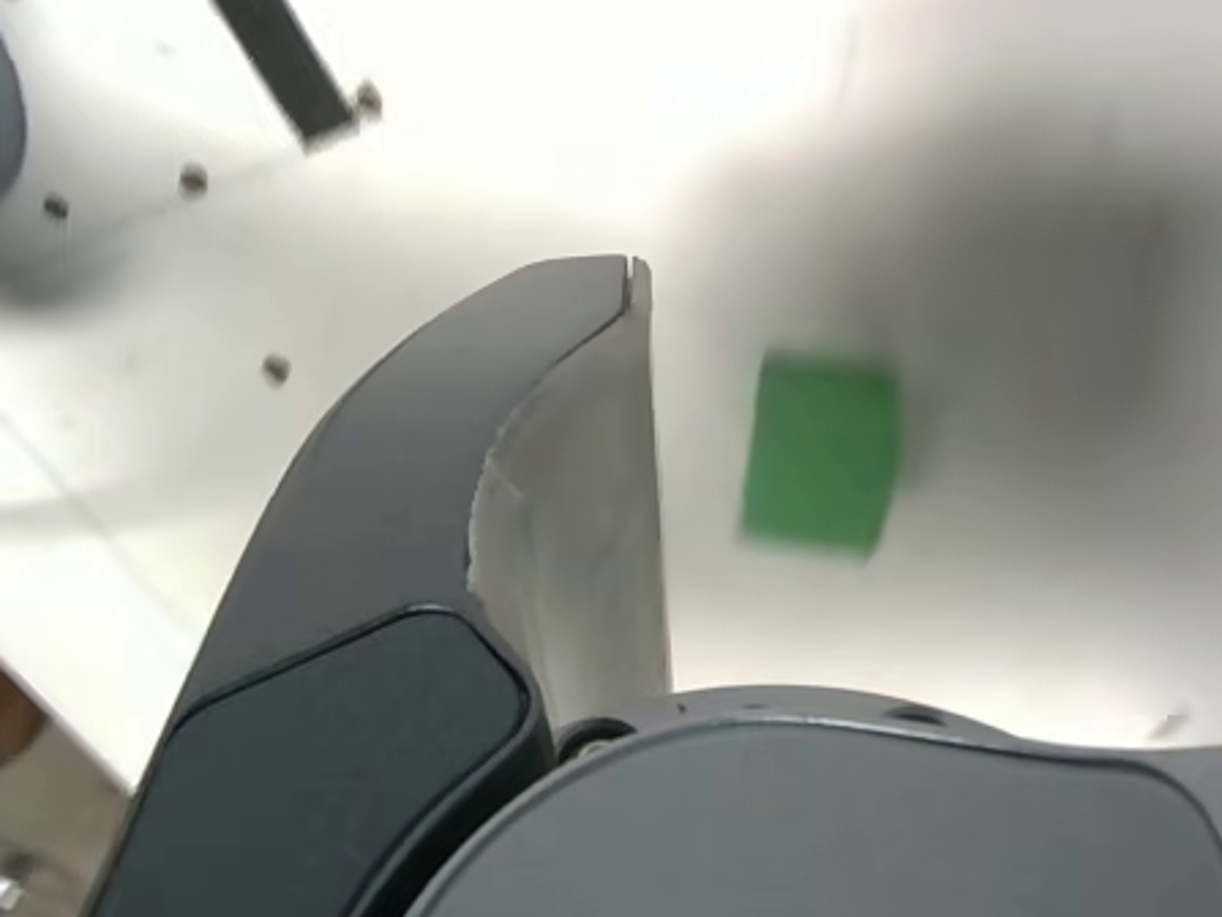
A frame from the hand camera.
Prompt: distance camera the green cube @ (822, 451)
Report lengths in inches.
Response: Approximately 12.9 in.

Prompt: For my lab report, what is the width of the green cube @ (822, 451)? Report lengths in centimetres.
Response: Something like 4.5 cm.

